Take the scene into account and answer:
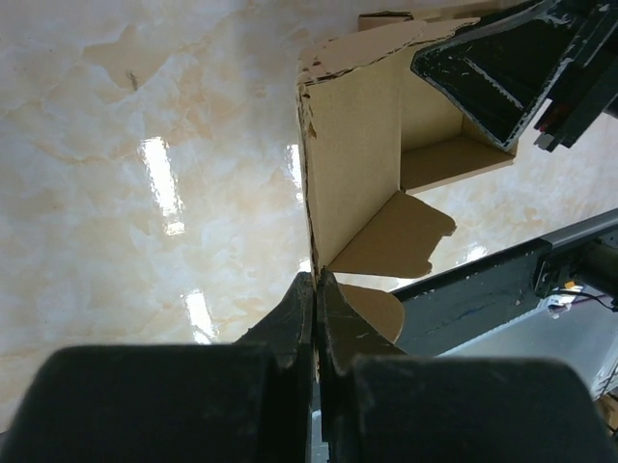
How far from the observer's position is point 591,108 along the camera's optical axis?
0.171 metres

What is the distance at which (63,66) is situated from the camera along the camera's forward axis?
19.7 cm

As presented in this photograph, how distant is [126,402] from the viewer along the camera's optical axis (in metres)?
0.031

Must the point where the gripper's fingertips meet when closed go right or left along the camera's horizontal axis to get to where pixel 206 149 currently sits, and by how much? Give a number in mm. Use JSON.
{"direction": "left", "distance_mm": 73}

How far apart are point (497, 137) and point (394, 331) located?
122 mm

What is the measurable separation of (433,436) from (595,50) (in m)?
0.186

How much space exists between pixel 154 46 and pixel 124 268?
147mm

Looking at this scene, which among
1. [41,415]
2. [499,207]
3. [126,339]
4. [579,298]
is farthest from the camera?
[579,298]

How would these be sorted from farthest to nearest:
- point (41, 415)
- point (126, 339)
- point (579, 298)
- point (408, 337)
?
1. point (579, 298)
2. point (408, 337)
3. point (126, 339)
4. point (41, 415)

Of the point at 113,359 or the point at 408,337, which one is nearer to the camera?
the point at 113,359

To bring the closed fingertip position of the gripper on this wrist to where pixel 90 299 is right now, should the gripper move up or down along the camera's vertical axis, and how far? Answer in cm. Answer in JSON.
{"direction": "down", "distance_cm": 2.8}

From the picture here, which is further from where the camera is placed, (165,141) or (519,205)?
(519,205)

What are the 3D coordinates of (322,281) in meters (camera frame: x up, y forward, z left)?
(-0.017, 0.130, -0.003)

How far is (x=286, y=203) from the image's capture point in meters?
0.296

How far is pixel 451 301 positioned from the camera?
0.455 m

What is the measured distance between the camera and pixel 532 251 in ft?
1.591

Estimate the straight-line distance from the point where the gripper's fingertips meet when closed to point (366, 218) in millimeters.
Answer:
83

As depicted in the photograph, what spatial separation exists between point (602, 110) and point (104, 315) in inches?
12.77

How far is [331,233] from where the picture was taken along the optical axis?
183 mm

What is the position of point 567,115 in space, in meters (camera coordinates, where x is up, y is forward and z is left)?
(0.056, 0.179, -0.122)

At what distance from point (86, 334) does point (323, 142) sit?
236 millimetres

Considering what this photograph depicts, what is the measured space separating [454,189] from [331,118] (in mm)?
253

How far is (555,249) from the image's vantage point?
19.75 inches

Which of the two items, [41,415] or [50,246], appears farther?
[50,246]

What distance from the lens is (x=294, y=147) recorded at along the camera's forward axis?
0.909 ft

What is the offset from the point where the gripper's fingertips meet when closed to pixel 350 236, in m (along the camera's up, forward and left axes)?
(0.017, 0.058, -0.019)

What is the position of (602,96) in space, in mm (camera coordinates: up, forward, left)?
(61, 168, -130)
